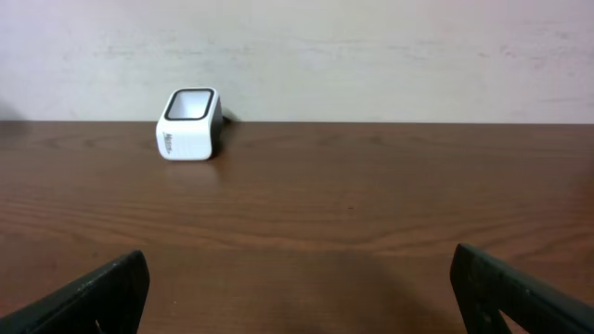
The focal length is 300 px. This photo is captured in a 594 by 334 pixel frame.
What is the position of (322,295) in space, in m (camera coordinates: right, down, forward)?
(0.026, 0.118, 0.273)

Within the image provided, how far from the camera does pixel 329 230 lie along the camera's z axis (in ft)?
1.125

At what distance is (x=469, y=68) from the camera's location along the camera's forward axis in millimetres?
526

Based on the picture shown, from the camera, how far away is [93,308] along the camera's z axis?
0.070m

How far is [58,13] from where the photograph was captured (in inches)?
21.62

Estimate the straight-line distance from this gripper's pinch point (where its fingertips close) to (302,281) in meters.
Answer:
0.206

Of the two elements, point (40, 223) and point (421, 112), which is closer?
point (40, 223)

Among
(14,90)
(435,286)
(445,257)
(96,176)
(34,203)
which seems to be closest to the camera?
(435,286)

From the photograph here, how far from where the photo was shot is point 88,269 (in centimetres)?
30.8

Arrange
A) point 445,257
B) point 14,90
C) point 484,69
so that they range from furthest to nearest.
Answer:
1. point 14,90
2. point 484,69
3. point 445,257

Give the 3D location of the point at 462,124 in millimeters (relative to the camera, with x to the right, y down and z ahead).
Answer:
(323, -79, 574)

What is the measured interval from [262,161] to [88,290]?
411 mm

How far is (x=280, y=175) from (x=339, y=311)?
22.4 cm

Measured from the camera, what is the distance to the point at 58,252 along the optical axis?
0.329 m

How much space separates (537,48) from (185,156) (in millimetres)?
611

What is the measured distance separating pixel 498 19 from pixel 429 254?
0.420m

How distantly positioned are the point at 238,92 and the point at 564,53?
57.2 centimetres

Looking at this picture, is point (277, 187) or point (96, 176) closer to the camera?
point (277, 187)

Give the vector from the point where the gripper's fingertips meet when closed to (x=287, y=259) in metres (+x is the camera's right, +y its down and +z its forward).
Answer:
(-0.007, 0.062, 0.216)

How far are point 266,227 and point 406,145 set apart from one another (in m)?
0.295

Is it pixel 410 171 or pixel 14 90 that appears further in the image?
pixel 14 90

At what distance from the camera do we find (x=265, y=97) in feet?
1.947

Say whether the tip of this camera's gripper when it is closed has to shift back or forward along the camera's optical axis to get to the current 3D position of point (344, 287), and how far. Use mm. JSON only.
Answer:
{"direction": "forward", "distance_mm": 184}

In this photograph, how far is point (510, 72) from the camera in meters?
0.523

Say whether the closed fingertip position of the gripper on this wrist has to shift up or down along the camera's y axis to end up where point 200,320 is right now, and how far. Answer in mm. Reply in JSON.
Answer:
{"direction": "down", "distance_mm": 98}

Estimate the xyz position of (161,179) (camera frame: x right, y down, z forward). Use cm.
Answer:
(-19.9, 2.1, 44.9)

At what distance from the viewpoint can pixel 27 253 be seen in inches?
12.98
